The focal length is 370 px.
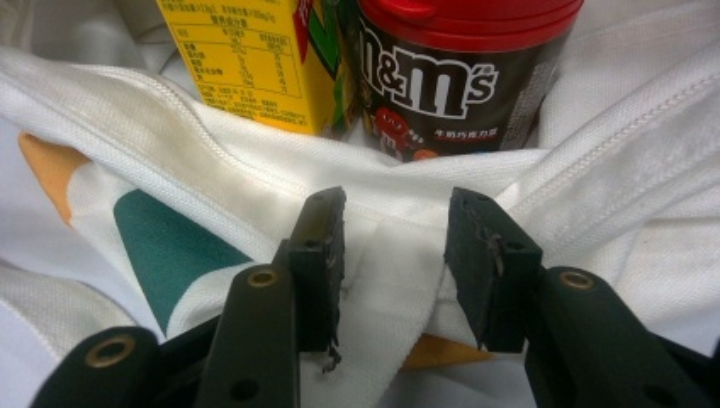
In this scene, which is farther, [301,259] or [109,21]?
[109,21]

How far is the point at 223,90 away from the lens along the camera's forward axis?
0.386ft

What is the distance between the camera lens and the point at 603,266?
87mm

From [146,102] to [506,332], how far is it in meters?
0.117

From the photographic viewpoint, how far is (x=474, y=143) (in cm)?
11.8

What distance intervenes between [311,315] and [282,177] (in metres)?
0.056

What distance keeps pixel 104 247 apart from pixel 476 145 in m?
0.129

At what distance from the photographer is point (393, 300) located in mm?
88

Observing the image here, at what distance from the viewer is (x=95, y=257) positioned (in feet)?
0.419

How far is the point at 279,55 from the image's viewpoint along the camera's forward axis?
0.102 m

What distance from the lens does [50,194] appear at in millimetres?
136

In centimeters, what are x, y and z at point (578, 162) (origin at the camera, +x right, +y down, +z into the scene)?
(6.0, -1.1, 10.1)

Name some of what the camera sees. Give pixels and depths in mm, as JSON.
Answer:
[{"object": "yellow carton", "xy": [247, 58], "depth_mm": 106}]

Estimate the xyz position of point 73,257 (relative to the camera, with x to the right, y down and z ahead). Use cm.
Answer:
(-10.0, 1.9, 12.8)

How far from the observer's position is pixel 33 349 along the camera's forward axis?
0.099 m

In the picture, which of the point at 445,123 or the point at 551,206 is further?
the point at 445,123

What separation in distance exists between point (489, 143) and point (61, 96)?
0.125 meters

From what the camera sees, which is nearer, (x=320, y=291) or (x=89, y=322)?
(x=320, y=291)
